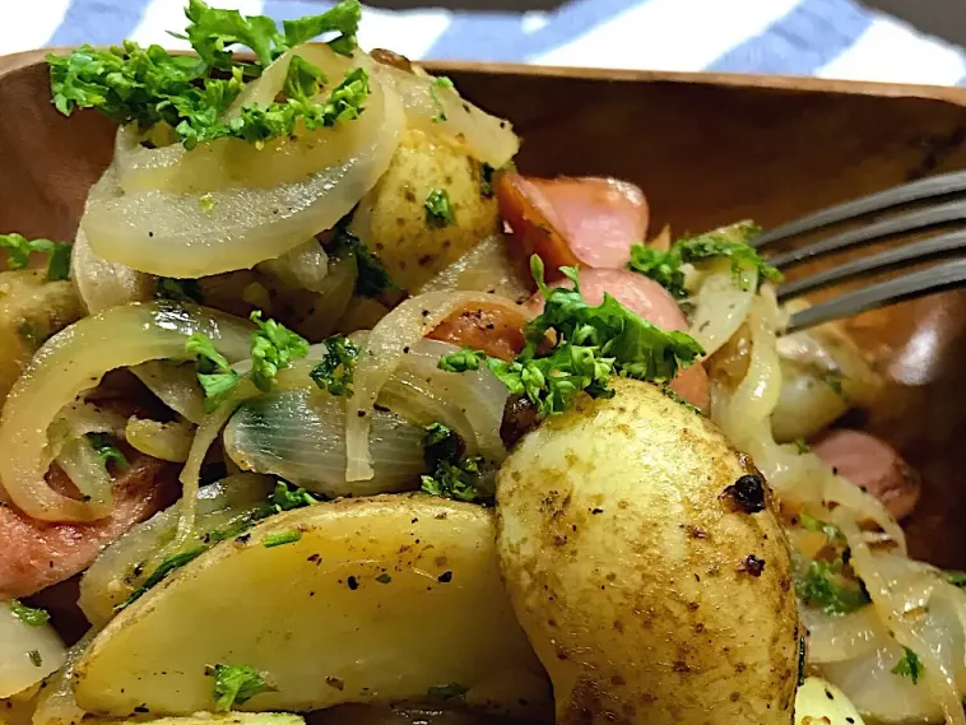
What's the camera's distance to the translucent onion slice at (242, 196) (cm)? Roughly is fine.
Approx. 29 centimeters.

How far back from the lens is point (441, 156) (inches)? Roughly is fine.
Approx. 12 inches.

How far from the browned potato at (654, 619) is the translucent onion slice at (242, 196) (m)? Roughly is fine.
Approx. 0.09 meters.

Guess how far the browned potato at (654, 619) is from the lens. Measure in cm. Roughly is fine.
Approx. 26 centimeters.

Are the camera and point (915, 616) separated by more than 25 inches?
No.

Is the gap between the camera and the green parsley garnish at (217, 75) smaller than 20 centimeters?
No.

